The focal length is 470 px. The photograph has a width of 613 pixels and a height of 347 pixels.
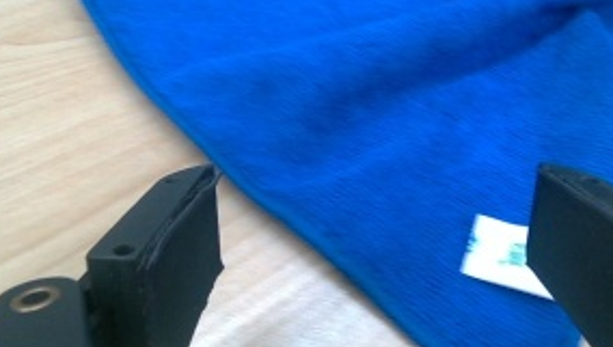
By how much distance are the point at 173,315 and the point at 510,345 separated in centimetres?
10.6

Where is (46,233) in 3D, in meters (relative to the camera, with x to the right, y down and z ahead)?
(-0.087, 0.020, 0.159)

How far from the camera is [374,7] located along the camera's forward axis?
22.0cm

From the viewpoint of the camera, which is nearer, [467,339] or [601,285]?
[601,285]

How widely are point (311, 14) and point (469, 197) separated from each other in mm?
113

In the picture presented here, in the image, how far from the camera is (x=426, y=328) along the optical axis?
13.9cm

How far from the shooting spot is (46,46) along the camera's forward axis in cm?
21.0

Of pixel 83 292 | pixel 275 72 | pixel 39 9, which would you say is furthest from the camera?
pixel 39 9

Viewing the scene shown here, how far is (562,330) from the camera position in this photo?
13.8cm

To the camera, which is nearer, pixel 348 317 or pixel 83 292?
pixel 83 292

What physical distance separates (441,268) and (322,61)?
0.10 metres

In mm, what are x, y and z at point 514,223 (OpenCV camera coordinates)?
(71, 17, 157)

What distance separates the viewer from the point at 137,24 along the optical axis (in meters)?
0.21

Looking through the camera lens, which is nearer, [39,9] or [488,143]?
[488,143]

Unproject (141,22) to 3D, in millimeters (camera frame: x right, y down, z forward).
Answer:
(-74, -68, 213)

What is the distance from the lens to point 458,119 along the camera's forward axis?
0.595 feet

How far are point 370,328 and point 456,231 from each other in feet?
0.14

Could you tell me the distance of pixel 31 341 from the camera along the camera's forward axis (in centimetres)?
5.5

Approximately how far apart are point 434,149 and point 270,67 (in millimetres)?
76

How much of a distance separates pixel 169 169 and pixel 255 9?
0.09 meters

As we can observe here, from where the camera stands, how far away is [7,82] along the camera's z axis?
0.20 m

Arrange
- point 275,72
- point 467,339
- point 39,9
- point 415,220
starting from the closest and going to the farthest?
point 467,339, point 415,220, point 275,72, point 39,9

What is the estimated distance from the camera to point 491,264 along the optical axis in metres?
0.15
